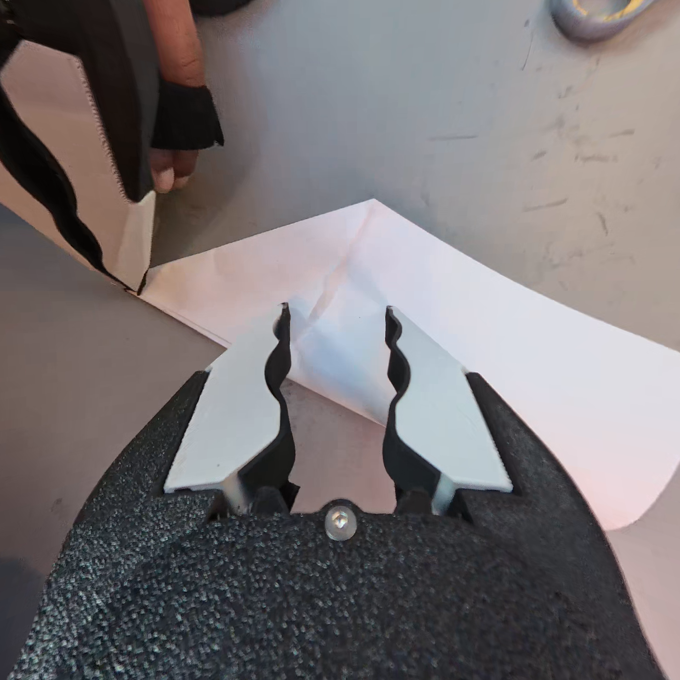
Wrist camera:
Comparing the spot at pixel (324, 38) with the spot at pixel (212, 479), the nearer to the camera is the spot at pixel (212, 479).
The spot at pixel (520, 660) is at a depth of 1.5 in.
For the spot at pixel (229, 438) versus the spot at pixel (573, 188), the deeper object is the spot at pixel (573, 188).
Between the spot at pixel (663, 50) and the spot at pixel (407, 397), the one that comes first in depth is the spot at pixel (407, 397).
